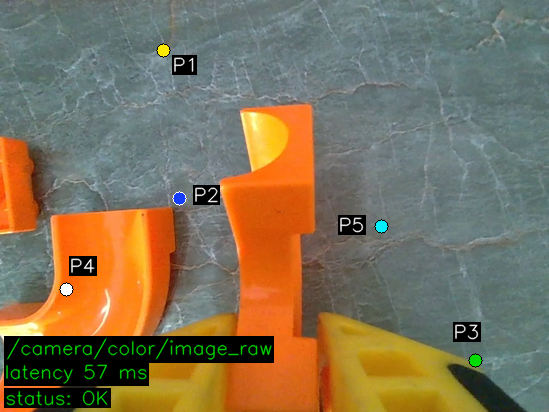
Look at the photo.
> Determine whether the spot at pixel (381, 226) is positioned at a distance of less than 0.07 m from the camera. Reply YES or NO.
NO
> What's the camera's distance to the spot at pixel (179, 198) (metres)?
It's about 0.117 m away.
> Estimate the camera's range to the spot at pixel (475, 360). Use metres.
The spot at pixel (475, 360) sits about 0.107 m away.
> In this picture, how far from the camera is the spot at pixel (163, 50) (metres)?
That's 0.117 m.
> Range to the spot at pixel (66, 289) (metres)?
About 0.103 m.
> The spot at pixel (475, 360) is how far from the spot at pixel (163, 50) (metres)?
Roughly 0.148 m in a straight line.
